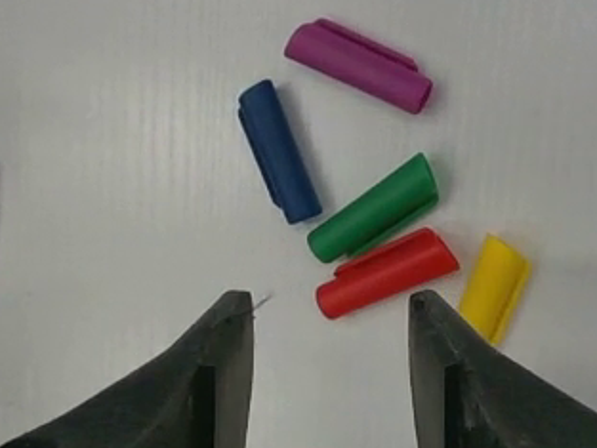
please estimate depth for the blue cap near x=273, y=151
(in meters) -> Its depth is about 0.216 meters.
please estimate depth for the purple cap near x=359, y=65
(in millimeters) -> Depth: 207 millimeters.
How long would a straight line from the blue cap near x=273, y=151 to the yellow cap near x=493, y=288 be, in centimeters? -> My estimate is 7.3 centimeters.
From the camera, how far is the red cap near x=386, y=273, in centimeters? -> I'd estimate 21.1 centimeters.
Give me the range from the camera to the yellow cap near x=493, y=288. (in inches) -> The yellow cap near x=493, y=288 sits about 8.0 inches away.
